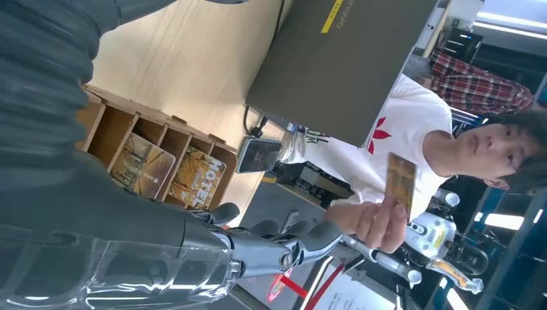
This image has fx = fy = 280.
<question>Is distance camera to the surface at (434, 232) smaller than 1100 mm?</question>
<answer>Nope.</answer>
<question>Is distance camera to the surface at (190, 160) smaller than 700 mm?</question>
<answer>Yep.</answer>
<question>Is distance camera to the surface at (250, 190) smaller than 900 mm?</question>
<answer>Yep.</answer>
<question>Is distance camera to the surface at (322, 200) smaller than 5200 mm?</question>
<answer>Yep.</answer>
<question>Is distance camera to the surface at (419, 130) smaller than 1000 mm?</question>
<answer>Yep.</answer>
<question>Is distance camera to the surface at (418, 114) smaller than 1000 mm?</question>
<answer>Yep.</answer>
